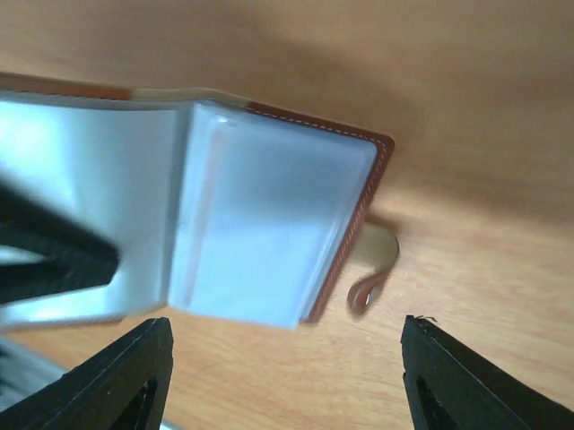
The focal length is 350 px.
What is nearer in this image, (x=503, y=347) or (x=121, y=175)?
(x=121, y=175)

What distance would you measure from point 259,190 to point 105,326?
0.188 meters

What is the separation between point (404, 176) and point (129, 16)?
0.164 meters

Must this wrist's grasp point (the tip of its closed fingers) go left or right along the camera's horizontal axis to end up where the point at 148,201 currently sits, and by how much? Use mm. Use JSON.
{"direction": "left", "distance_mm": 48}

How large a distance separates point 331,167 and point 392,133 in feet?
0.135

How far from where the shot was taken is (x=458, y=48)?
135mm

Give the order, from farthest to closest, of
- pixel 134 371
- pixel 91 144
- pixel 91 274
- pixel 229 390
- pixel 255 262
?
pixel 229 390
pixel 255 262
pixel 91 274
pixel 91 144
pixel 134 371

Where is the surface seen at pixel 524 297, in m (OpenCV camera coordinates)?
(0.100, 0.036, 0.146)

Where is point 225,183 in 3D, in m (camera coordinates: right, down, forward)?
(-0.021, -0.011, 0.127)

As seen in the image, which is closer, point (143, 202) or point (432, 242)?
point (143, 202)

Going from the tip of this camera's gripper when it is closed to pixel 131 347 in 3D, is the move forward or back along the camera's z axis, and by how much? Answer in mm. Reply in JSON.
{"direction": "back", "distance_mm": 22}

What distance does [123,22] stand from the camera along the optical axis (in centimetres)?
18.7

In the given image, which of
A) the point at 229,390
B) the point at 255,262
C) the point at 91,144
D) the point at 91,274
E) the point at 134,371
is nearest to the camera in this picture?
the point at 134,371

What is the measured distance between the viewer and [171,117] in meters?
0.112

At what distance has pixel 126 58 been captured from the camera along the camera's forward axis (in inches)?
7.54

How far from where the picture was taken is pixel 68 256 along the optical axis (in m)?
0.114

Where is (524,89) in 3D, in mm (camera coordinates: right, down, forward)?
(90, -46, 131)

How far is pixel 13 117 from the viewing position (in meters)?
0.091

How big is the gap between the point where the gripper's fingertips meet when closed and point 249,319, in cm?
7.2

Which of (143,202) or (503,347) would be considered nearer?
(143,202)

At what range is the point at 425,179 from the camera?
0.493 feet

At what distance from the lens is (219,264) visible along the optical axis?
145mm

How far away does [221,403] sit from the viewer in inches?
8.75

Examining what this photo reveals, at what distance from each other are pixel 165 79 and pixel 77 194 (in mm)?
100

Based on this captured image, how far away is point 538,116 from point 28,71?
277 mm

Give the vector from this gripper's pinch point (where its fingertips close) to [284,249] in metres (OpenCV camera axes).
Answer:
(-0.001, -0.019, 0.049)

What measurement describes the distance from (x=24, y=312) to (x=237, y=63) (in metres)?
0.135
